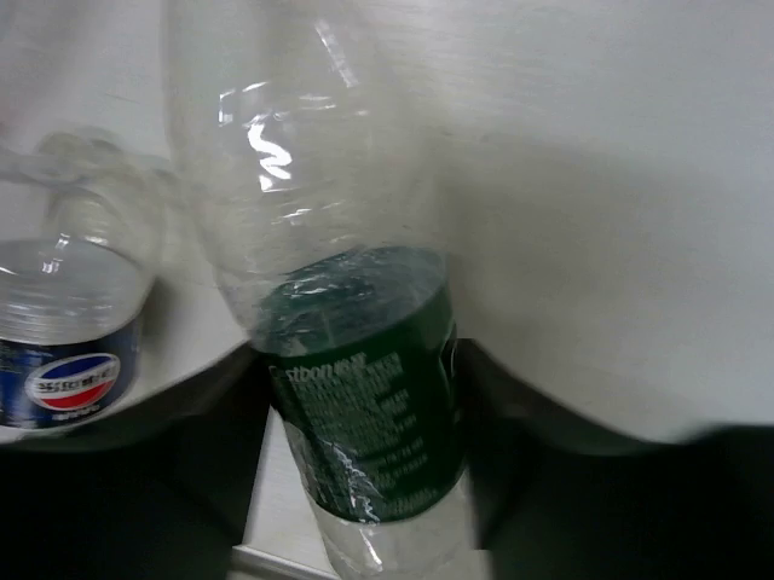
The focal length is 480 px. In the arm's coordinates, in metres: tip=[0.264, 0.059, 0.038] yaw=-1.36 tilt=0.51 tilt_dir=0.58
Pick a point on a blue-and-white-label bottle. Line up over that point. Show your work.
Blue-and-white-label bottle: at (67, 351)
Spot straight below the gripper: (367, 349)
Error right in the picture: about -0.091 m
Error up in the picture: about 0.000 m
Picture right, in the arm's axes = (cos(yaw), sin(yaw)) = (cos(-1.36), sin(-1.36)) = (0.209, -0.978)
Picture up, in the arm's axes = (-sin(yaw), cos(yaw)) = (0.978, 0.209)
Move = error right * picture right + error up * picture up = -0.091 * (0.209, -0.978) + 0.000 * (0.978, 0.209) = (-0.019, 0.089) m
Target = tip + move = (0.264, 0.059) + (-0.019, 0.089) = (0.245, 0.148) m
Distance to move = sqrt((-0.019)^2 + 0.089^2) = 0.091 m
Lined up to begin with (within 0.02 m)? 0.091 >= 0.02, so no
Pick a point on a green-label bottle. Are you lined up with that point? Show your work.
Green-label bottle: at (357, 363)
Spot straight below the gripper: (367, 349)
Error right in the picture: about 0.008 m, ignoring height (the point only appears left of the landing spot because of the viewpoint)
Error up in the picture: about 0.021 m, ignoring height (the point only appears below the landing spot because of the viewpoint)
Picture right, in the arm's axes = (cos(yaw), sin(yaw)) = (cos(-1.36), sin(-1.36)) = (0.209, -0.978)
Picture up, in the arm's axes = (-sin(yaw), cos(yaw)) = (0.978, 0.209)
Move = error right * picture right + error up * picture up = 0.008 * (0.209, -0.978) + 0.021 * (0.978, 0.209) = (0.022, -0.003) m
Target = tip + move = (0.264, 0.059) + (0.022, -0.003) = (0.286, 0.056) m
Distance to move = sqrt(0.022^2 + (-0.003)^2) = 0.022 m
Lined up (within 0.02 m)? 0.022 >= 0.02, so no
